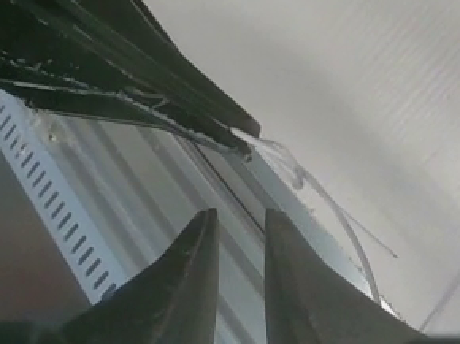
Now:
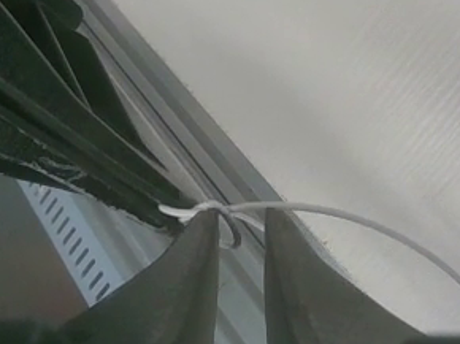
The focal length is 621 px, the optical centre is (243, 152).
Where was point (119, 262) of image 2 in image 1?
[104, 227]
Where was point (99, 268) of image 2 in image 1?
[82, 232]
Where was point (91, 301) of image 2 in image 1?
[75, 270]
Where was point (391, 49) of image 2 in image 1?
[382, 22]
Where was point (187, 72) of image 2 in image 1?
[176, 38]
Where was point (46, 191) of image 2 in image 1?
[27, 154]
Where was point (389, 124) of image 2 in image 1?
[378, 95]
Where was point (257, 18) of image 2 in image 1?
out of view
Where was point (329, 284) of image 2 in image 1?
on the gripper
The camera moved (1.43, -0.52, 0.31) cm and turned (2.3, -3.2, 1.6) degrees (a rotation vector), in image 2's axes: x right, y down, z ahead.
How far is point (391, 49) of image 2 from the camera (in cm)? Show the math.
In image 1: (382, 22)
Lens distortion: small
Corrected for the turn = (382, 22) rotated by (-2.3, 3.2, -1.6) degrees = (414, 42)
Shift in x = 414 − 391 = 23 px
Pixels from centre = 414 − 243 = 171 px
Depth = (focal length × move right − pixels from centre × move ahead) ÷ shift = (621 × 1.43 − 171 × 0.31) ÷ 23 = (888.03 − 53.01) ÷ 23 = 835.02 ÷ 23 = 36.3 cm
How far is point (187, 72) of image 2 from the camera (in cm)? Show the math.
In image 1: (176, 38)
Lens distortion: small
Corrected for the turn = (176, 38) rotated by (-2.3, 3.2, -1.6) degrees = (208, 65)
Shift in x = 208 − 187 = 21 px
Pixels from centre = 208 − 243 = -35 px
Depth = (focal length × move right − pixels from centre × move ahead) ÷ shift = (621 × 1.43 − (-35) × 0.31) ÷ 21 = (888.03 − (-10.85)) ÷ 21 = 898.88 ÷ 21 = 42.8 cm
